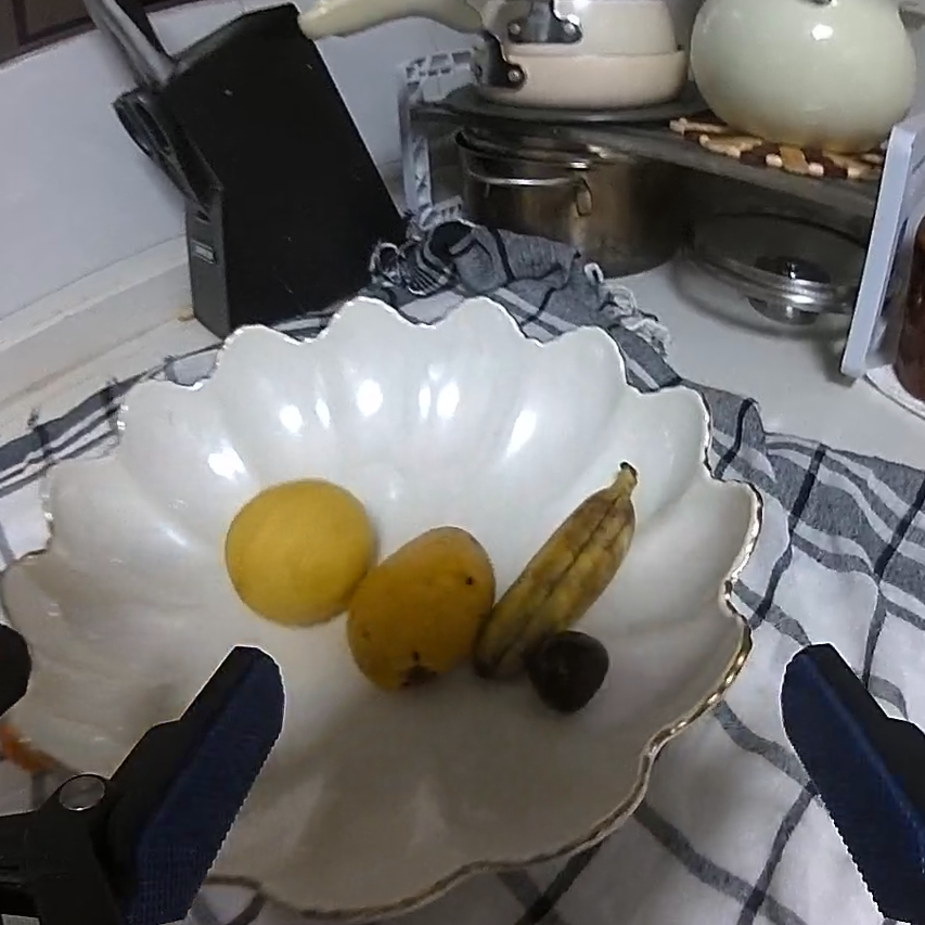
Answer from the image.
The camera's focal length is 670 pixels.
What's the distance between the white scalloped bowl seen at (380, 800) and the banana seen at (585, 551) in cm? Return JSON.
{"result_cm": 11.7}

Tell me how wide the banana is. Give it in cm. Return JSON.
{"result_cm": 2.8}

